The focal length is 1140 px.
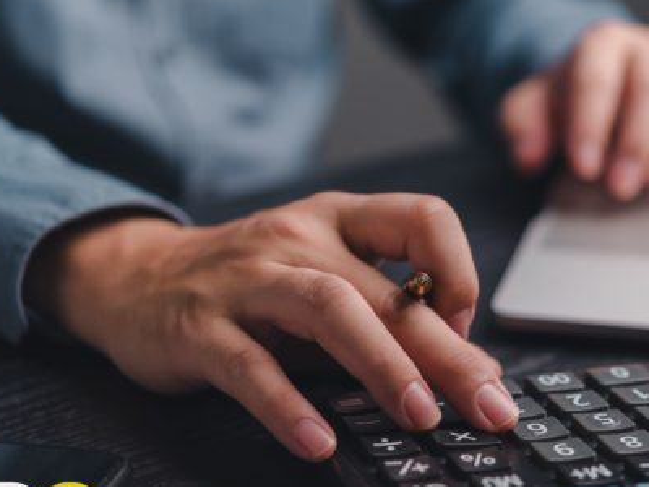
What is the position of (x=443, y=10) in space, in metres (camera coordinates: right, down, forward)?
(0.11, -0.21, 1.01)

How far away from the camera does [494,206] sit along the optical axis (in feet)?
2.35

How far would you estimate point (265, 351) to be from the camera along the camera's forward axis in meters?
0.43

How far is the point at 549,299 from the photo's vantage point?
1.75 ft

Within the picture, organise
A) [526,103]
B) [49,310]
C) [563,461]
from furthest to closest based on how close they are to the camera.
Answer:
[526,103]
[49,310]
[563,461]

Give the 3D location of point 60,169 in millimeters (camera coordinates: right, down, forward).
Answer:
(-128, -36, 560)

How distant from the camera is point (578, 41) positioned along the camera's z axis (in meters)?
0.81

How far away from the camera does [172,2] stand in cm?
85

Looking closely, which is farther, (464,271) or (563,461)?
(464,271)

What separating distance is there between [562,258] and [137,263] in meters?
0.22

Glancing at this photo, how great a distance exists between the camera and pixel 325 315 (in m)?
0.41

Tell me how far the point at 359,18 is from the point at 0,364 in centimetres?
113

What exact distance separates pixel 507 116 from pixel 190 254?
0.33 m

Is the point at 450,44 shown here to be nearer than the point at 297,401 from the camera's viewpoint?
No

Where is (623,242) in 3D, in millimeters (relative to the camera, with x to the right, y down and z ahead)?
(163, 0, 615)

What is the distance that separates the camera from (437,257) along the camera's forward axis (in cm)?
44

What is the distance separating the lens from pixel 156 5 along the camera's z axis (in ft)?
2.72

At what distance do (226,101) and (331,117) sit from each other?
67 cm

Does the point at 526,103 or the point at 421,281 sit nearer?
the point at 421,281

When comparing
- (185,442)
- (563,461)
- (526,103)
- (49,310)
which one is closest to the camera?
(563,461)

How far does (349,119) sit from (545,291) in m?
1.07

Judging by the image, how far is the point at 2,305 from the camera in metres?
0.52

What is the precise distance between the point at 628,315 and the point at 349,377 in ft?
0.50
